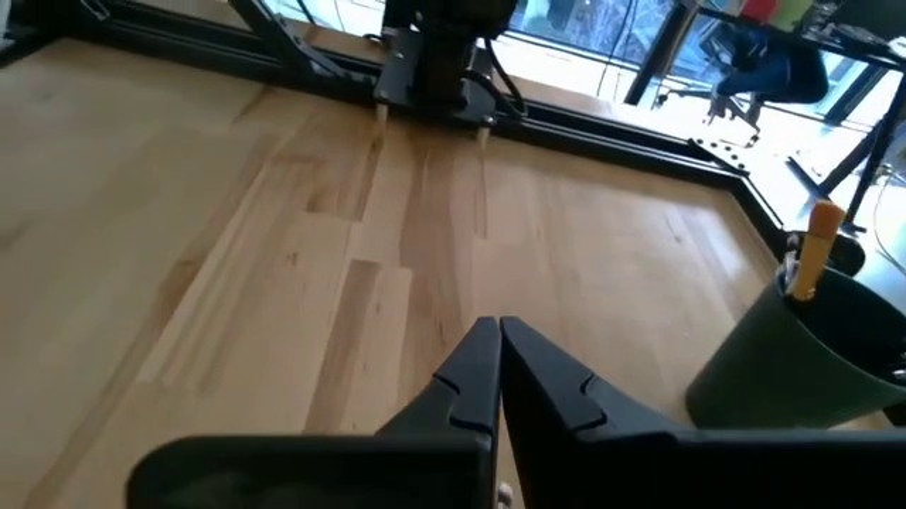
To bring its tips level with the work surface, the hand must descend 15 centimeters.
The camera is 24 centimeters above the work surface.
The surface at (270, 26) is 6 centimeters above the work surface.
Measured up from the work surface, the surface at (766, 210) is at 2 centimeters.
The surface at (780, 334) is 9 centimeters above the work surface.
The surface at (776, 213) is 2 centimeters above the work surface.
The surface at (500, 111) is 2 centimeters above the work surface.
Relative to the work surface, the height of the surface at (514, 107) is 2 centimeters.
